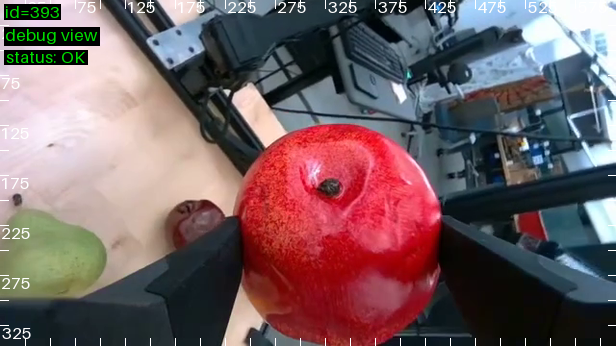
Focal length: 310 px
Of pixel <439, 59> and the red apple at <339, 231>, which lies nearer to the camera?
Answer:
The red apple at <339, 231>.
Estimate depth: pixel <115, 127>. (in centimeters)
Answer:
40.0 centimeters.
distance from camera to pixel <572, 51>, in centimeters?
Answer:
420.6 centimeters.
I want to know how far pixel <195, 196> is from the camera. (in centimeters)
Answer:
47.2 centimeters.
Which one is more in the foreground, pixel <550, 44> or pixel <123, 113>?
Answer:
Pixel <123, 113>.
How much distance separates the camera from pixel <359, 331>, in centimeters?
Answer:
9.0 centimeters.
